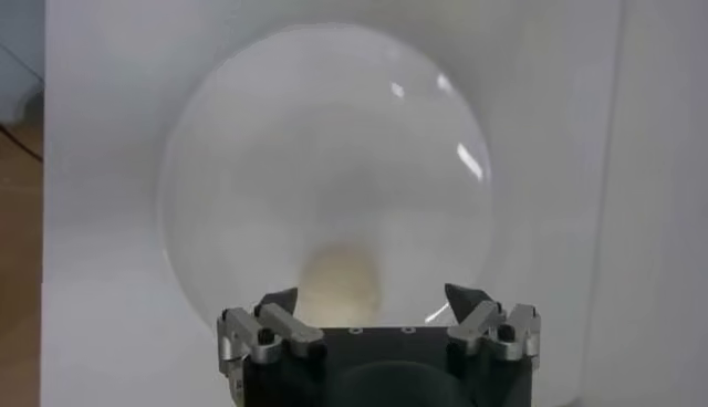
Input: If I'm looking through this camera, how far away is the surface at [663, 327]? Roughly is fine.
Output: 45cm
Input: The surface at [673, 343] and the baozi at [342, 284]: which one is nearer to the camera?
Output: The baozi at [342, 284]
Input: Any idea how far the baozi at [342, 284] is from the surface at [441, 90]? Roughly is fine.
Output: 21cm
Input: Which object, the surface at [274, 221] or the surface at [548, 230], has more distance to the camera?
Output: The surface at [548, 230]
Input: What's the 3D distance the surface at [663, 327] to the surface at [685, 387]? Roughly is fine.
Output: 8cm
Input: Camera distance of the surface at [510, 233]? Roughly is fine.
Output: 42cm
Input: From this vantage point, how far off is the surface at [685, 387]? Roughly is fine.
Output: 45cm
